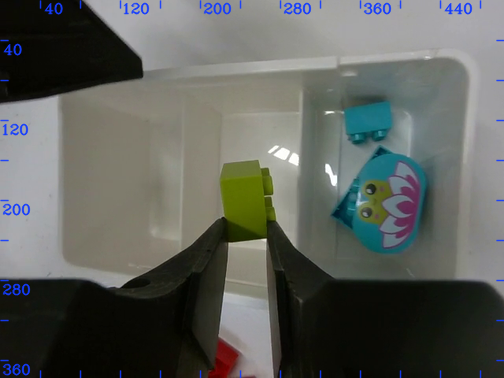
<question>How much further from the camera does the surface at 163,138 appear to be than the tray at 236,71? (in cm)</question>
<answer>12.0 cm</answer>
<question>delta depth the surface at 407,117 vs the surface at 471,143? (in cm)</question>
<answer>8.7 cm</answer>
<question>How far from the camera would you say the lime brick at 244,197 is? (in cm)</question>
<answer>14.0 cm</answer>
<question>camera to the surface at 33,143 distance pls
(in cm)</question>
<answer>36.1 cm</answer>
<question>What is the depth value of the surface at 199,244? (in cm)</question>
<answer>10.9 cm</answer>
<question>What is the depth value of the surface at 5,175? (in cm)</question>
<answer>37.7 cm</answer>
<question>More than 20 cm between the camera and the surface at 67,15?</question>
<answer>no</answer>
